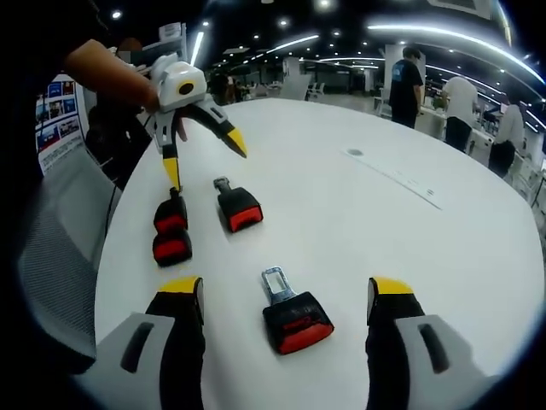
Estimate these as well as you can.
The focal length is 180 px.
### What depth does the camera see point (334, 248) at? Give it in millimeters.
Point (334, 248) appears at a camera distance of 206 mm.

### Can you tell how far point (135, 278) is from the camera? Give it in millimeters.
In camera coordinates, point (135, 278) has a depth of 173 mm.

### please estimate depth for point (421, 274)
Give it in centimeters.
Relative to the camera, point (421, 274) sits at a depth of 15.3 cm.

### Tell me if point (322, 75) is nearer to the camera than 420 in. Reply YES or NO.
YES

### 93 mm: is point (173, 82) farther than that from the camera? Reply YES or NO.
YES

